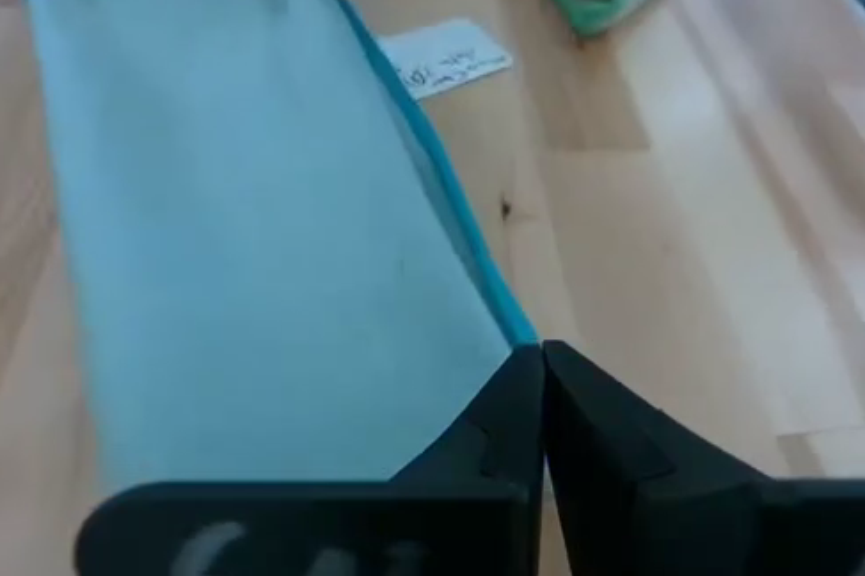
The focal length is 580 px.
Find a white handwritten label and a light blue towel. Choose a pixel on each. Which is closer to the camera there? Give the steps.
White handwritten label: pixel (441, 56), depth ≈ 21.3 cm
Light blue towel: pixel (304, 324), depth ≈ 13.6 cm
Compare the depths: 13.6 < 21.3
Closer to the camera: light blue towel
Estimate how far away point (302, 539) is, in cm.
3.6
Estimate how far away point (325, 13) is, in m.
0.194
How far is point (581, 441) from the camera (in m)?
0.076
